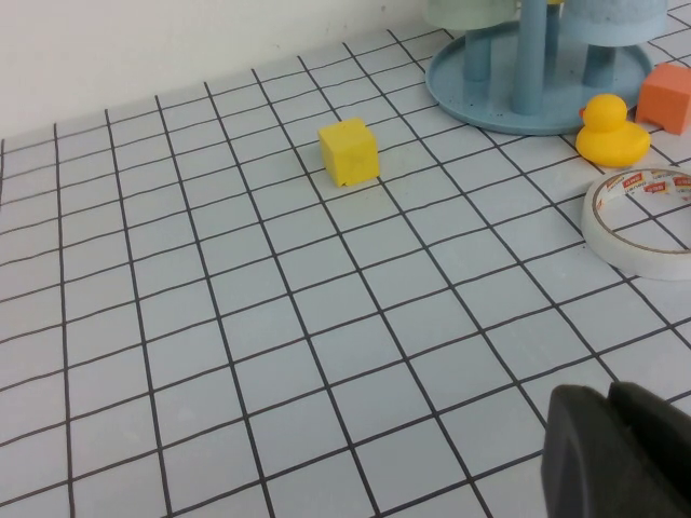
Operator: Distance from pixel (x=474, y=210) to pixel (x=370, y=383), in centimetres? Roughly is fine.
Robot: 16
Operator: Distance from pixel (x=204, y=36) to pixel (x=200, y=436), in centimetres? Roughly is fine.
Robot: 41
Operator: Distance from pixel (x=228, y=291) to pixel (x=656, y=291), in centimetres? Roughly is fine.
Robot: 26
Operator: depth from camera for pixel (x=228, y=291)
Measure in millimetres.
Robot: 432
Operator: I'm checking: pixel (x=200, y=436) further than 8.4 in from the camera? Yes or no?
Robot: yes
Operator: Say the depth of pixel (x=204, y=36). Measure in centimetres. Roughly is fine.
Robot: 62
